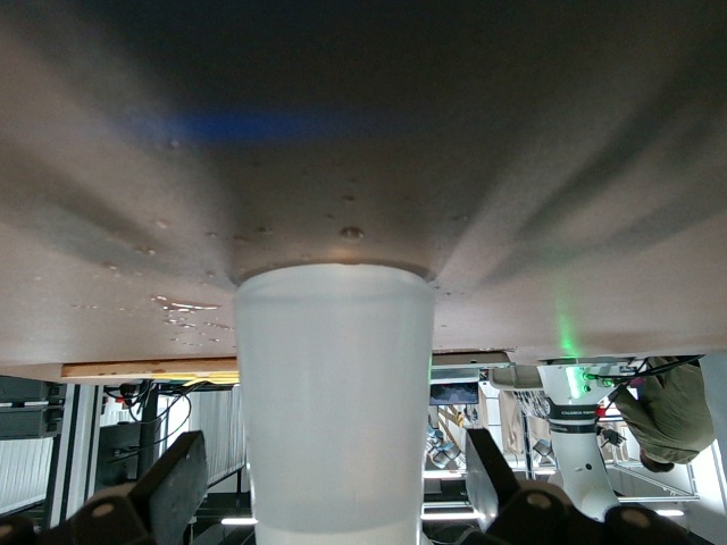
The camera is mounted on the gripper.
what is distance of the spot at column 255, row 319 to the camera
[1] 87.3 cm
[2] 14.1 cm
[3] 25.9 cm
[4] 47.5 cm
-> 2
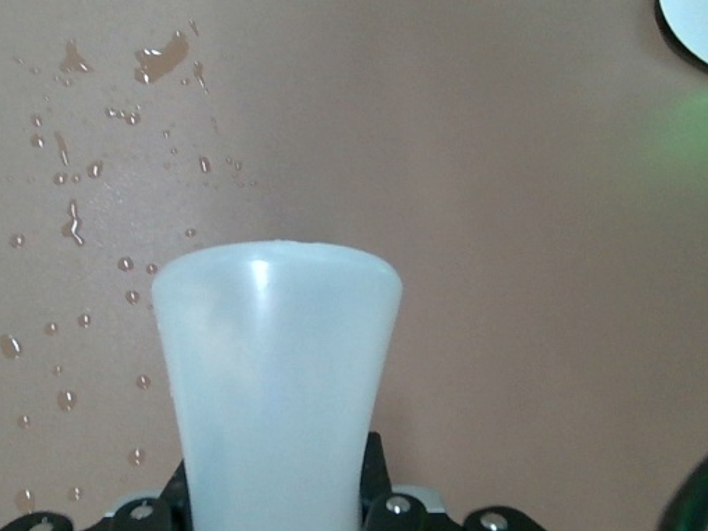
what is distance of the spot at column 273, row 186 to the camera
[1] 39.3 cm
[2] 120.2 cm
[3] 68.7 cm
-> 1
